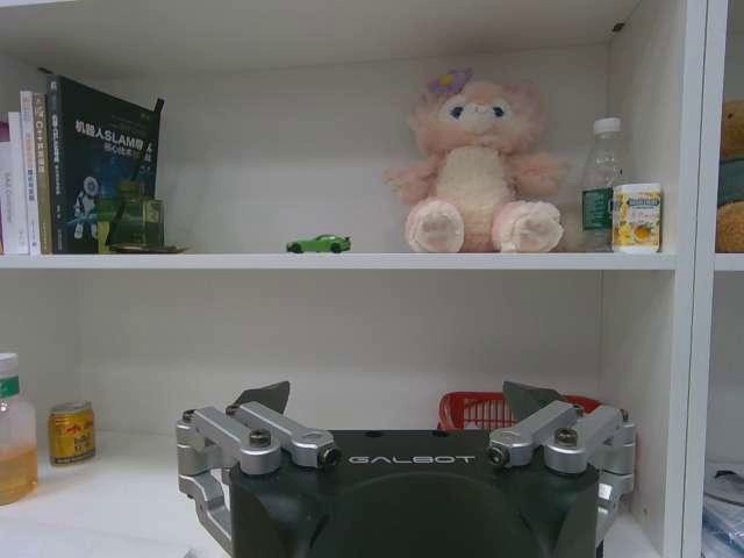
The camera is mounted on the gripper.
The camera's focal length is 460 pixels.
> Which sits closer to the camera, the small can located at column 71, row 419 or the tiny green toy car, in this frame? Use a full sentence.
Checking the small can located at column 71, row 419 against the tiny green toy car, the one with less depth is the tiny green toy car.
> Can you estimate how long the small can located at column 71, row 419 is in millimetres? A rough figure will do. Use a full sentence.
The overall length of the small can located at column 71, row 419 works out to 97 millimeters.
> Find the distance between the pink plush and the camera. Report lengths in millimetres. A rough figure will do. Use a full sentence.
The distance between the lens and the pink plush is 620 millimeters.
